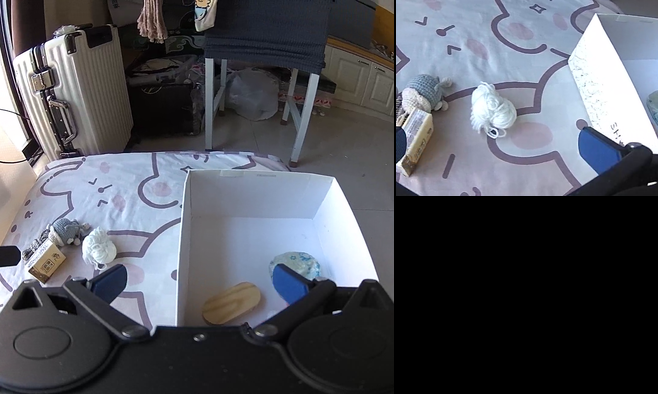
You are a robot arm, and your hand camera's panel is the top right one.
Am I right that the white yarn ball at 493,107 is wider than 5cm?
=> Yep
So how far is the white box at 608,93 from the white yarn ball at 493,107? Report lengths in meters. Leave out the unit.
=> 0.160
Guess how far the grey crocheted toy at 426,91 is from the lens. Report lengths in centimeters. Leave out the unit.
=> 32.5
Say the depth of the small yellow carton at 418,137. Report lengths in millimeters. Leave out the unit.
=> 282
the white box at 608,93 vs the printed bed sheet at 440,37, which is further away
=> printed bed sheet
